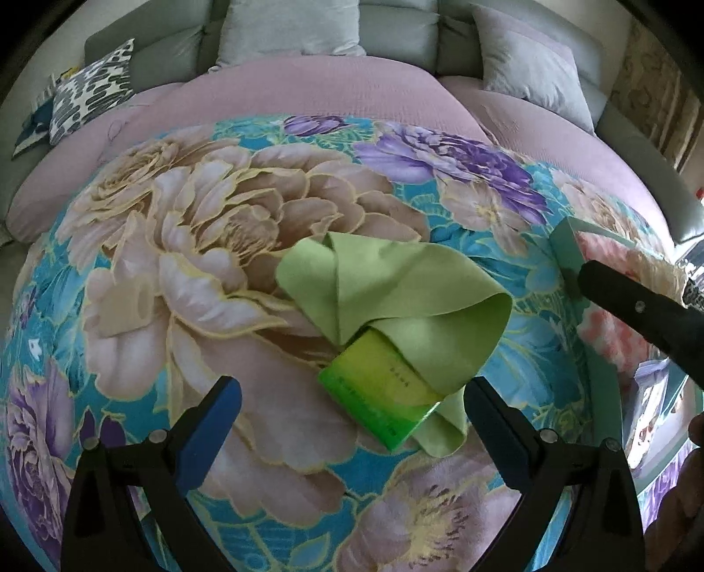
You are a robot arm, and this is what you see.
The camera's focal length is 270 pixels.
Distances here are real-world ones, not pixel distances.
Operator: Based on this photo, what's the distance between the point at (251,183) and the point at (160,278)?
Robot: roughly 10.4 centimetres
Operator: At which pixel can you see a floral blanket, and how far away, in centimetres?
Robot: (185,229), 16.4 centimetres
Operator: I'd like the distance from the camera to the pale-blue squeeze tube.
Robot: I don't see any pale-blue squeeze tube in this image.
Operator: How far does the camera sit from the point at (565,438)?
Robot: Its depth is about 11.6 centimetres.
